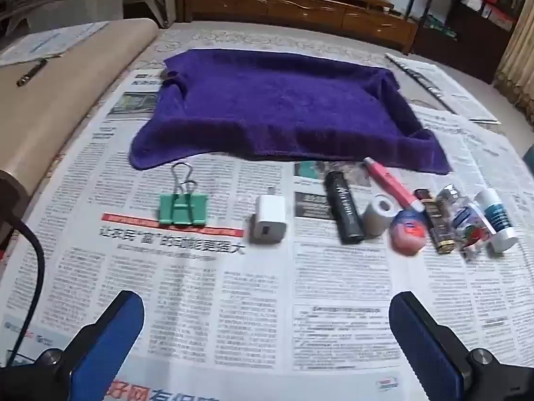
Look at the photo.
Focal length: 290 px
For someone standing across from the camera and looking straight back at it, is the white tape roll to the right or left of the green binder clip?
Answer: left
For an arm entering from the left edge of the camera's view, which of the white tape roll or the white charger is first in line?
Answer: the white charger
Would a robot that believes the green binder clip is further right than the white charger in this view be mistaken?
Answer: yes
